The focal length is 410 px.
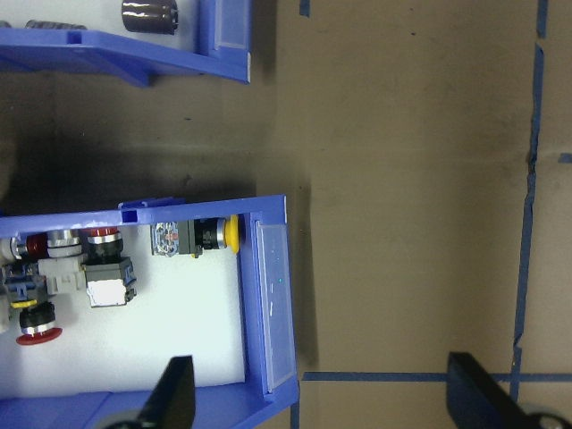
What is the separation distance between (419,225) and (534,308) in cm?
15.0

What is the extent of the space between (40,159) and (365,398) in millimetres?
411

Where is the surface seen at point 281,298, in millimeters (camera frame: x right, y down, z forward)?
(-7, 73, 353)

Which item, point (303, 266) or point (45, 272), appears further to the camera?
point (303, 266)

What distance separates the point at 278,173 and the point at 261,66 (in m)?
0.10

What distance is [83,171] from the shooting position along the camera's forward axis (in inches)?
16.06

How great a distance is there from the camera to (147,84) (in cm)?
39.4

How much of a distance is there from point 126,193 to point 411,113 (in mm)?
291

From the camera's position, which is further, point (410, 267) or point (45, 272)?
point (410, 267)

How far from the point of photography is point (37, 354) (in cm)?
39.4

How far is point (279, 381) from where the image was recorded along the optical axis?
0.35 meters

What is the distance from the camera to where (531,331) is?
43.0cm

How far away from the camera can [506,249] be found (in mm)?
419

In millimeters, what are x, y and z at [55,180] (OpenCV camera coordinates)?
(-231, -33, 409)

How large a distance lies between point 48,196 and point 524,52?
0.49m

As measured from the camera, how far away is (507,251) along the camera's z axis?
1.375 feet

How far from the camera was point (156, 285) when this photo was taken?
391mm

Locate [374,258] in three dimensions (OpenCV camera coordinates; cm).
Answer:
(8.5, 4.5, 41.9)

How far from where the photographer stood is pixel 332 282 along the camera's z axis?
0.42 m

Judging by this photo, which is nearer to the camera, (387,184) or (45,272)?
(45,272)

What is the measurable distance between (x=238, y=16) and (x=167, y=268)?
0.23 m
